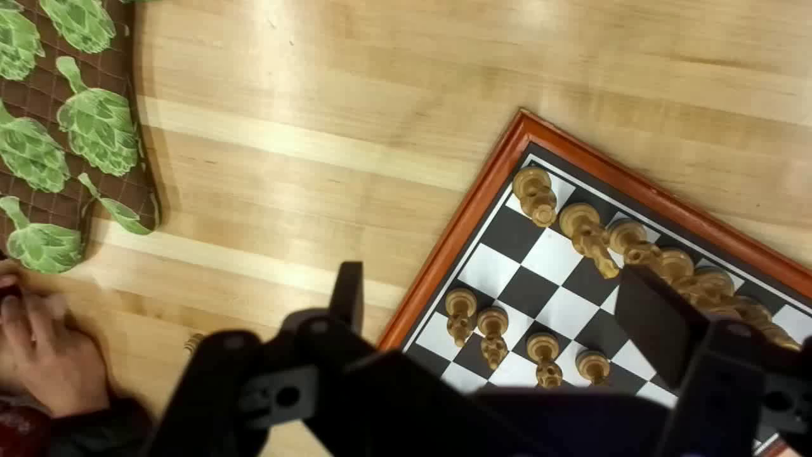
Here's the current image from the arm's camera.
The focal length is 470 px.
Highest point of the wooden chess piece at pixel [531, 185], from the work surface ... 9.7 cm.
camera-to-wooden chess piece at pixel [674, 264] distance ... 36.1 cm.
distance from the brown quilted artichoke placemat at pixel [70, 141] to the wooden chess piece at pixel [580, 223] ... 45.5 cm.
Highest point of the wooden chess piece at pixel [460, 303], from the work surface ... 8.8 cm.
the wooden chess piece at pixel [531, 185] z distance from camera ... 35.2 cm.
